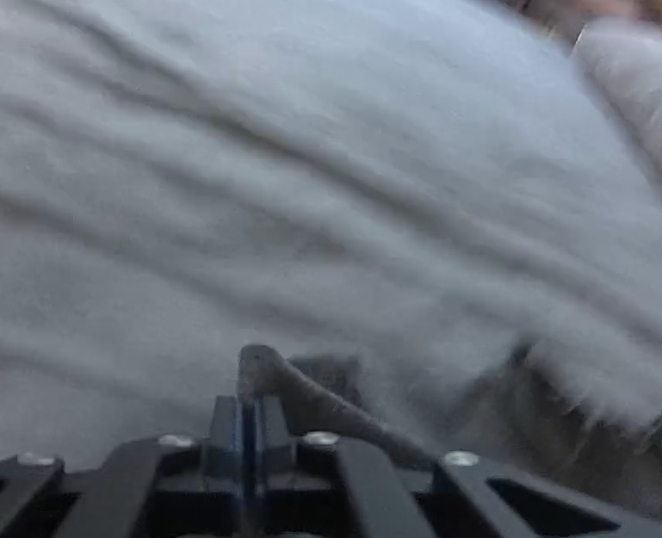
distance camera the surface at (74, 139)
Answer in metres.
Around 0.247 m.
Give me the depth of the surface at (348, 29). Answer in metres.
Its depth is about 0.572 m.
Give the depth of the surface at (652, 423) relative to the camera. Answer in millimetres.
285 mm from the camera.
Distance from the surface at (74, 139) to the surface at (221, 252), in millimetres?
About 81 mm, straight-line.
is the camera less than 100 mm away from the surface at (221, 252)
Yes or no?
no
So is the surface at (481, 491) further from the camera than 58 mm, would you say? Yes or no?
yes
